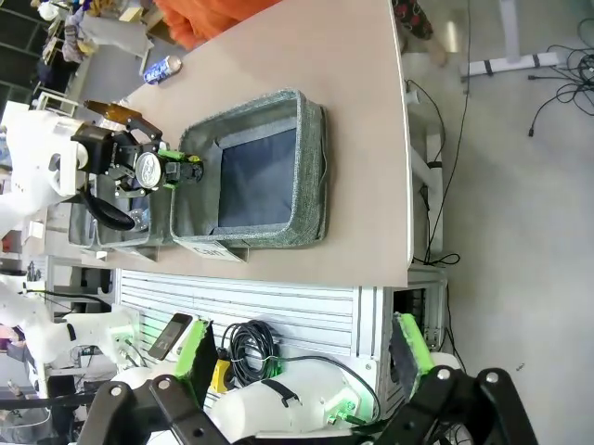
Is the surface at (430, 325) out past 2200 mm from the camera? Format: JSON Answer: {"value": false}
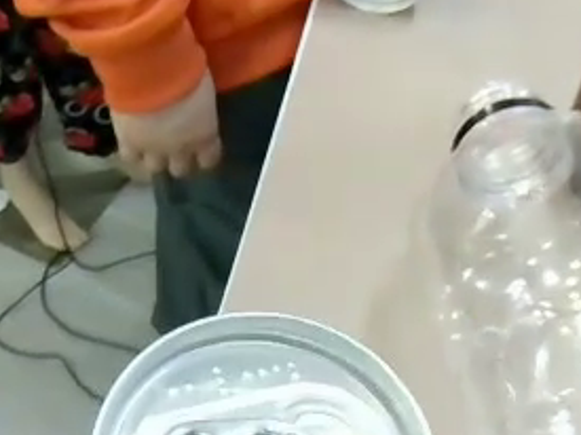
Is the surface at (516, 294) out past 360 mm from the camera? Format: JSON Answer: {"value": false}
